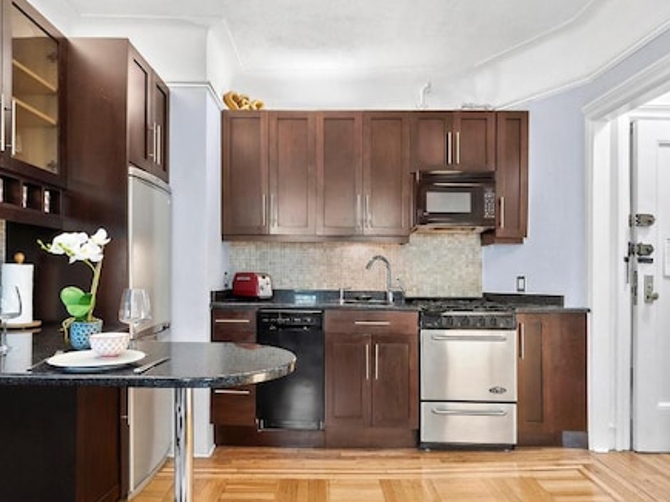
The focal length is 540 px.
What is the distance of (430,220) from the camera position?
3.78 meters

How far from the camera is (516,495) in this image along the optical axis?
2.72 metres

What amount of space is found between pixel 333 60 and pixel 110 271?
2347 mm

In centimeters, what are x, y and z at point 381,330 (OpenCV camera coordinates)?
(30, 51, 349)

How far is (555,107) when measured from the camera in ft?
12.5

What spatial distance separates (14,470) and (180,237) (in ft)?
5.46

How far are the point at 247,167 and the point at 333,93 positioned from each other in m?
0.99

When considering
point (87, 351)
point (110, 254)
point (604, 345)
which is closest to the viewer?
point (87, 351)

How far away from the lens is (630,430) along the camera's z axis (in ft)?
11.2

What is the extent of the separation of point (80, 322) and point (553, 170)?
3195 millimetres

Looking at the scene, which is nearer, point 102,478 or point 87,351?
point 87,351

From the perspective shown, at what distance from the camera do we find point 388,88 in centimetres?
432

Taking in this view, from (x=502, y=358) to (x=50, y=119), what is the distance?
2864 mm

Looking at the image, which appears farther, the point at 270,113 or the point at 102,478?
the point at 270,113

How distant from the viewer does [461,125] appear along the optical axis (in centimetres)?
391

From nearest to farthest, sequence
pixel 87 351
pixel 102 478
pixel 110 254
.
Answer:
pixel 87 351, pixel 102 478, pixel 110 254

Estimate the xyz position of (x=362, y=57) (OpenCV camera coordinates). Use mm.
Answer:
(201, -1402, 4053)

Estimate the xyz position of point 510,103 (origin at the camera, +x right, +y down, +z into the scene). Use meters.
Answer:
(1.28, -1.07, 4.06)

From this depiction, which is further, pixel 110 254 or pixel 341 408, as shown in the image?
pixel 341 408

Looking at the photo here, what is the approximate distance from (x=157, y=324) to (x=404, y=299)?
1.88 meters

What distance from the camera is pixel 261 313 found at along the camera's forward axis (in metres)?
3.48

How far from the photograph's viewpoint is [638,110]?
3.49 meters

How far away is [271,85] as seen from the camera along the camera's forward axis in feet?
14.0
